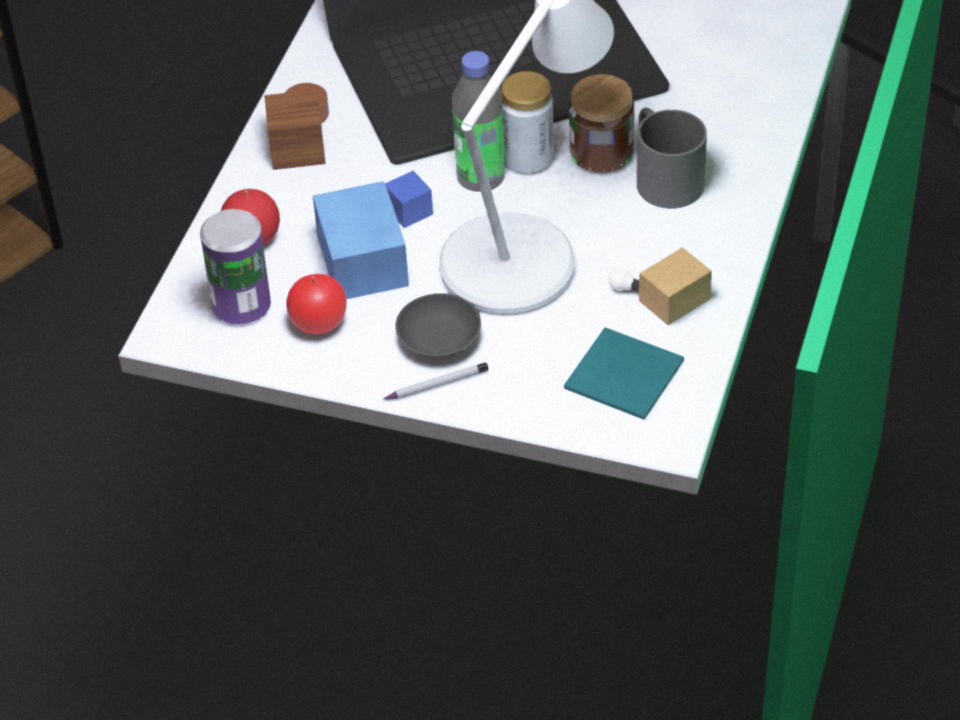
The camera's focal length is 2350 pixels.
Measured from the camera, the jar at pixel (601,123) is two hundred sixty-eight centimetres away.
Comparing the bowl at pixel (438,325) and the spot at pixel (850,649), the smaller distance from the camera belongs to the bowl at pixel (438,325).
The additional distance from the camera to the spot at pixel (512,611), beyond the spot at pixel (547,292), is eighty centimetres.
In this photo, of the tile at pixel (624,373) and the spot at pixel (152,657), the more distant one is the spot at pixel (152,657).
